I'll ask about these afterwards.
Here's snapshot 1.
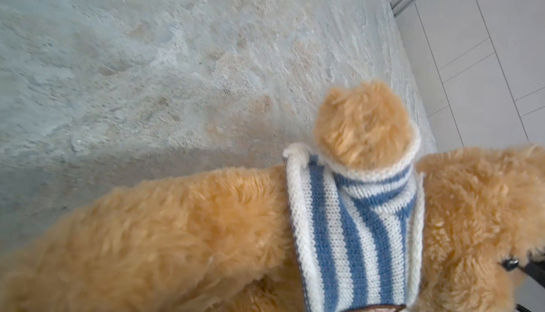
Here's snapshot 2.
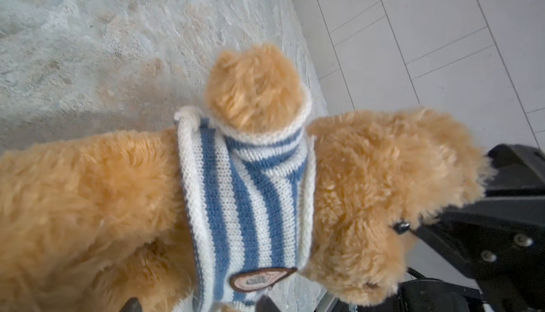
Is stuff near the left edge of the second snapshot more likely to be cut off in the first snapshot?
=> No
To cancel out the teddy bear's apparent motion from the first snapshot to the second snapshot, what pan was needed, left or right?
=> Left
